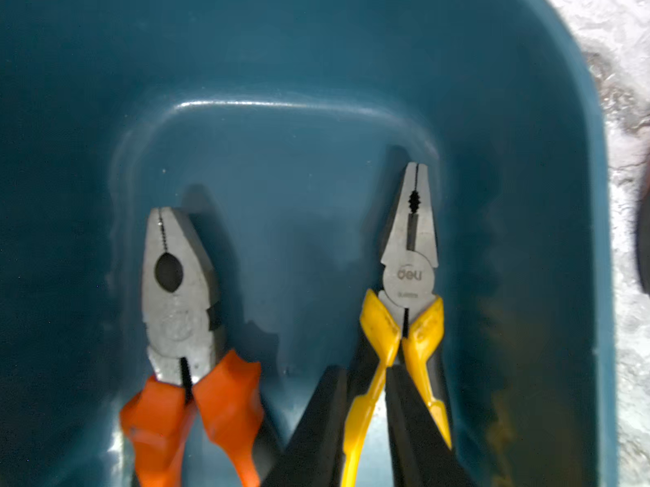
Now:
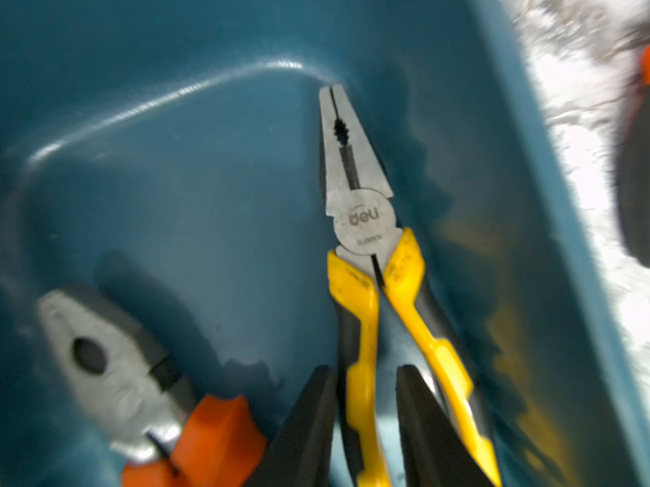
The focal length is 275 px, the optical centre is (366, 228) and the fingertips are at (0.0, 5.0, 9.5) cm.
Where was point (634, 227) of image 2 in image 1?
[649, 269]
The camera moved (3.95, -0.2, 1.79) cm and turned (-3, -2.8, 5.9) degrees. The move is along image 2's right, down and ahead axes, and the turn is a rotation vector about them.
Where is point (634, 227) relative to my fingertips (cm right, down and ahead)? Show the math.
Match in image 1: (649, 269)
Lens distortion: small
With the camera's turn undone = (649, 269) rotated by (3, 2.8, -5.9) degrees = (679, 225)
Shift in x = 679 - 634 = 45 px
Pixels from centre = 679 - 366 = 313 px
Depth = (focal length · move right - pixels from centre · move ahead) / shift = (275 · 3.95 - 313 · 1.79) / 45 = (1086.25 - 560.27) / 45 = 525.98 / 45 = 11.7 cm
Right of the camera = (x - centre x) · depth / focal length = (634 - 366) · 11.7 / 275 = 11.4 cm
Down from the camera = (y - centre y) · depth / focal length = (227 - 228) · 11.7 / 275 = 0.0 cm
Offset = (right, down, depth) - fingertips = (11.4, 0.0, 11.7) - (0.0, 5.0, 9.5) = (11.4, -5.0, 2.2) cm
Is that point where the fingertips would close? no
